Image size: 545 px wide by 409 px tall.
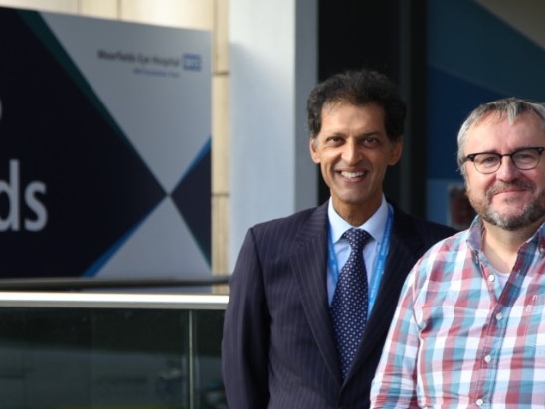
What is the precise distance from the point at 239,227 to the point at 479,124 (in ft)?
20.6

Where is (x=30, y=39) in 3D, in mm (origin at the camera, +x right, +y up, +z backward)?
(-1147, 783, -7372)

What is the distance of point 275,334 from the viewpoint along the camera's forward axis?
3196mm

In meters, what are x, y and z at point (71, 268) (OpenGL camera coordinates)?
(-0.96, -0.30, -7.44)

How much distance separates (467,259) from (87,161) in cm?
498

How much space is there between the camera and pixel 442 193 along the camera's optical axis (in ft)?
31.8

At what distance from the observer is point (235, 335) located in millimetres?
3271

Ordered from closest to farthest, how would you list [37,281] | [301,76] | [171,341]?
[171,341]
[37,281]
[301,76]

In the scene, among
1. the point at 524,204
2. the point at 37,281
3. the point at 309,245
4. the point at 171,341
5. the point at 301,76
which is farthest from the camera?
the point at 301,76

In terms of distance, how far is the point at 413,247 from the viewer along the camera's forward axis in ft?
10.4

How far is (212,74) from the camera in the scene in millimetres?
8831

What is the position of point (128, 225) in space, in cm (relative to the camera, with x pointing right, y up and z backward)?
(-72, -10, -780)

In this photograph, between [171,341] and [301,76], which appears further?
[301,76]

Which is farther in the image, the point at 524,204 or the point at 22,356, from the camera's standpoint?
the point at 22,356

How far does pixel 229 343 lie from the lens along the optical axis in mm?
3307

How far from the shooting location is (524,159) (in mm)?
2687

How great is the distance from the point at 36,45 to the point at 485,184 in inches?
196

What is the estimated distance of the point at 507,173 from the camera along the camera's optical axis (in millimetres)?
2667

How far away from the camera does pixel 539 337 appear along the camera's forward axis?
260cm

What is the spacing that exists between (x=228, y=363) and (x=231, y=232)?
224 inches

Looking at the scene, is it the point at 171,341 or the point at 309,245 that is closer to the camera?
the point at 309,245

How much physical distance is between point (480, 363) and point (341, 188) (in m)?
0.63

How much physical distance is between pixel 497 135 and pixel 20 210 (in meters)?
4.77
